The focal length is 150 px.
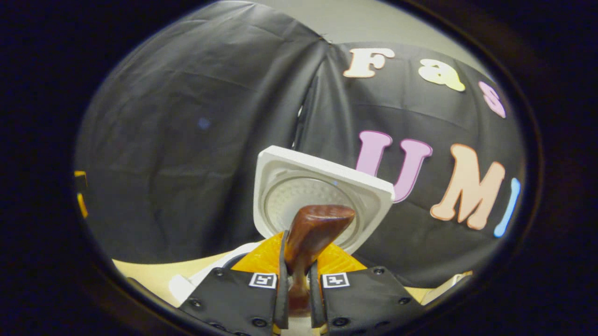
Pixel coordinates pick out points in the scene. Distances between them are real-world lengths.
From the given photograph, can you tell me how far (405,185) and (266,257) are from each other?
0.570 metres

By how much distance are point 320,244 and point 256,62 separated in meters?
0.904

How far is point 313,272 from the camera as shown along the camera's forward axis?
74 millimetres

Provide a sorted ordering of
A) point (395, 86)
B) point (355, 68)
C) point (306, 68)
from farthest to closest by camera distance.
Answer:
point (306, 68) > point (355, 68) > point (395, 86)

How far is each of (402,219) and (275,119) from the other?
2.560ft

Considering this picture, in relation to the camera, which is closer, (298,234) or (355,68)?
(298,234)

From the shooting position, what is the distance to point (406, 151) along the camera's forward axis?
1.536ft

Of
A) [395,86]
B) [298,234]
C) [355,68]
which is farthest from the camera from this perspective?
[355,68]

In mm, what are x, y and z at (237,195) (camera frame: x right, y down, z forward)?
(-355, 152, 787)

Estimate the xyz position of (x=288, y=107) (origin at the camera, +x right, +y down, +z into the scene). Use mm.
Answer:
(-61, -377, 705)

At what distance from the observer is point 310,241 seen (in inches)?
2.91

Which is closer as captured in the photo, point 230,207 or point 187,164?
point 187,164

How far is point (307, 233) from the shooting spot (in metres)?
0.072

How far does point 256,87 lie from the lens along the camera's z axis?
0.643 meters

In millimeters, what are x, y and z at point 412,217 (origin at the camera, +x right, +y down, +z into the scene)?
(434, 200, 434)

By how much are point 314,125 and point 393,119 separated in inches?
13.83

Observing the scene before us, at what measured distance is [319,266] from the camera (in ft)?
0.271

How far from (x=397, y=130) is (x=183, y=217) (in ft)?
3.327

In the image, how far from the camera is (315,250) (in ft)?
0.254

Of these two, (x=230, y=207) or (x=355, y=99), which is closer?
(x=355, y=99)

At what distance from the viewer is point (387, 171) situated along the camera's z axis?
515 mm

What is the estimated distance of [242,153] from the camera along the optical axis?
0.725 metres

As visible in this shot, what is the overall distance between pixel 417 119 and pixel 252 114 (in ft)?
2.461
